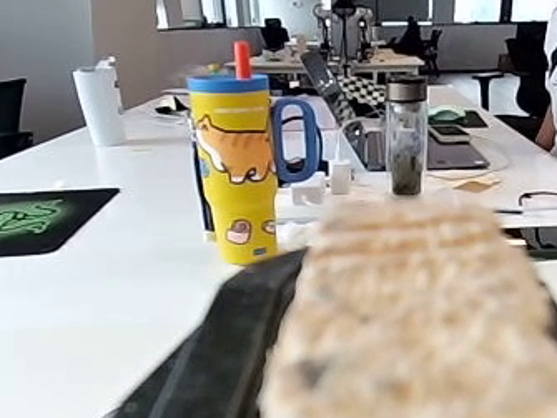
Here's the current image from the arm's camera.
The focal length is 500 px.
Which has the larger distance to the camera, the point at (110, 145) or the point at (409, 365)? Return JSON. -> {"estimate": "point at (110, 145)"}
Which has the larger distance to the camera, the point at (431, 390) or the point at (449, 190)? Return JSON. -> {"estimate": "point at (449, 190)"}
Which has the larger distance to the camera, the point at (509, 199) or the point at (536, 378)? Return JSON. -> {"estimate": "point at (509, 199)"}
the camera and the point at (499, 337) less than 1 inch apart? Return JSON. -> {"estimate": false}
